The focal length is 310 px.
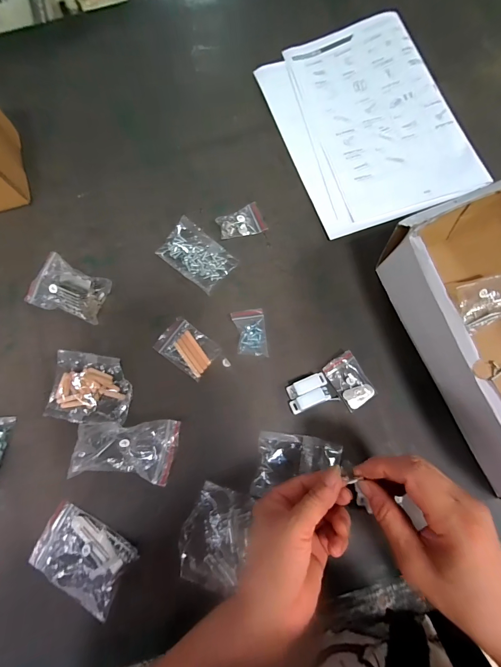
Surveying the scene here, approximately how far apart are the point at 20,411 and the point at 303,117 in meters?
0.522

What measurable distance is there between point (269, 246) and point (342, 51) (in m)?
0.316

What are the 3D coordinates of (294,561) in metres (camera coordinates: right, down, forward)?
(0.033, 0.167, 0.229)

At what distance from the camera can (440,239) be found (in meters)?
0.395

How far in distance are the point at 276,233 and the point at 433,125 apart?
0.267 meters

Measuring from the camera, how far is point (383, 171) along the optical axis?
0.412 metres

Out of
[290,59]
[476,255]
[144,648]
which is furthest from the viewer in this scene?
[290,59]

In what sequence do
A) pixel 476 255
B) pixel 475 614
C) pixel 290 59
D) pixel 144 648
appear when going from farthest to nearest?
pixel 290 59
pixel 476 255
pixel 144 648
pixel 475 614

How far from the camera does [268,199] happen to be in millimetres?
413

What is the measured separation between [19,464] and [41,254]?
0.836 ft

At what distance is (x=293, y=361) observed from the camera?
1.200 feet

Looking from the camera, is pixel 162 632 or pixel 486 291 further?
pixel 486 291

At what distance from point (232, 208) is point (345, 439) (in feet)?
1.041

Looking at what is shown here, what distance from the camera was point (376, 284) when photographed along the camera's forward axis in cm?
38.3

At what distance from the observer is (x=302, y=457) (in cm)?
33.6

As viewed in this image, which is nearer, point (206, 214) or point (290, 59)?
point (206, 214)

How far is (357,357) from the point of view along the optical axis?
0.362m

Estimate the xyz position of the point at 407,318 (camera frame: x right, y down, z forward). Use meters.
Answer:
(0.175, -0.017, 0.349)

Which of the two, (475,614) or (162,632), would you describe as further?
(162,632)

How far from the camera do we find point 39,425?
356 millimetres

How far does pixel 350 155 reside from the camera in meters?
0.422

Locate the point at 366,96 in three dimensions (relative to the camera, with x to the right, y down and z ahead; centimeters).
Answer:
(16.3, -33.4, 43.9)

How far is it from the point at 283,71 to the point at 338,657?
0.670 m
